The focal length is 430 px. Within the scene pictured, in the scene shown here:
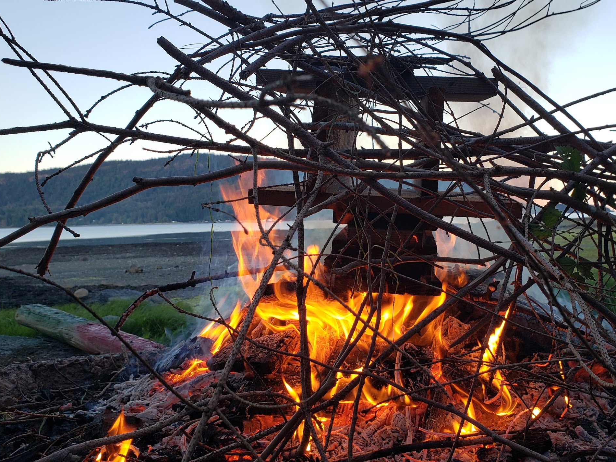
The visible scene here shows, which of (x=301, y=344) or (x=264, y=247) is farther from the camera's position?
(x=264, y=247)

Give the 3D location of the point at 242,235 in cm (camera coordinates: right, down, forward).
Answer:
(-59, 4, 396)

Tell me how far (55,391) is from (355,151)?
2.74 meters

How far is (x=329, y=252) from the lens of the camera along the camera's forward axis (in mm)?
4077

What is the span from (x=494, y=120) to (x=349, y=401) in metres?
1.84

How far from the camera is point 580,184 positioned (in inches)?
52.9

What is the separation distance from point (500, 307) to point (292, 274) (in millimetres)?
1765

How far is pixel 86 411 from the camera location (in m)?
2.74

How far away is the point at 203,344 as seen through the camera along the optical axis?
127 inches

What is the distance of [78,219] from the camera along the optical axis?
49862 millimetres

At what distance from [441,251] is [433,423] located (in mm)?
2947

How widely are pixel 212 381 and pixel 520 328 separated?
1.89 metres

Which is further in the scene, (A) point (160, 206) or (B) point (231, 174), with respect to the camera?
(A) point (160, 206)

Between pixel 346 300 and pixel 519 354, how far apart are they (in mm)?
1107

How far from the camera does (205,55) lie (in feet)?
5.64

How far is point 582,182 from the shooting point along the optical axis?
1.31 meters

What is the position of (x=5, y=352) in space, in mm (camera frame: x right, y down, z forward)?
(-2661, 1073, 3987)

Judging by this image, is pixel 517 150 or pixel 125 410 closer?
pixel 517 150

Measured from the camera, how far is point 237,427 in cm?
218

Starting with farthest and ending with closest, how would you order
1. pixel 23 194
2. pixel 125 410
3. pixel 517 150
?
pixel 23 194
pixel 125 410
pixel 517 150

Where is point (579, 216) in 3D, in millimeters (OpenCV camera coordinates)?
(958, -52, 1468)

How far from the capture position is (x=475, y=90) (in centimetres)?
246

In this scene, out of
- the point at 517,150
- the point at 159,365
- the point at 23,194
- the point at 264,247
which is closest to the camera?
the point at 517,150
